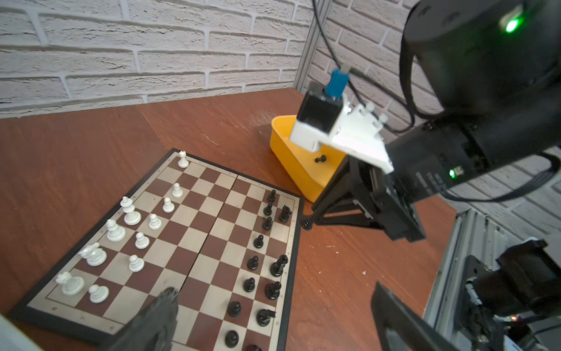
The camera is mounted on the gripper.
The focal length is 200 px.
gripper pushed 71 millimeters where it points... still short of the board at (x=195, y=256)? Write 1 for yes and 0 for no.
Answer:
1
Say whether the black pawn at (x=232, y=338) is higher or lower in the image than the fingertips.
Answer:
In the image, the black pawn at (x=232, y=338) appears lower than the fingertips.
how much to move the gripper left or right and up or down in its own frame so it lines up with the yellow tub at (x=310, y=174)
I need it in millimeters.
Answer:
The gripper should go 74 millimeters right and 76 millimeters down.
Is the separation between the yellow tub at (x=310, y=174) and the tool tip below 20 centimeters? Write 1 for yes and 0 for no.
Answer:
0
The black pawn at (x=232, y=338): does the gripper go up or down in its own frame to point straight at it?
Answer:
For pointing at the black pawn at (x=232, y=338), the required vertical shift in the gripper's frame is down.
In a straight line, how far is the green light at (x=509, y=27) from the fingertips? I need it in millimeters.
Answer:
It's 158 millimeters.
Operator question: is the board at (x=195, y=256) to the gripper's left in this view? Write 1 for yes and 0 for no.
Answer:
1
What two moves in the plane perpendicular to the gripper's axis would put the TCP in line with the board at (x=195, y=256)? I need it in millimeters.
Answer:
Aligning the claw with the board at (x=195, y=256) in the gripper frame takes 112 millimeters left and 128 millimeters down.
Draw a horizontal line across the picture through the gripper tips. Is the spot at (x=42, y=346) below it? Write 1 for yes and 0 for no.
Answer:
1.
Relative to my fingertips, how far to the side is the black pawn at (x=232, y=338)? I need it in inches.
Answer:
It's 1.9 inches left.
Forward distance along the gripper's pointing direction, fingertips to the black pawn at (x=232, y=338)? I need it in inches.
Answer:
2.7 inches more.
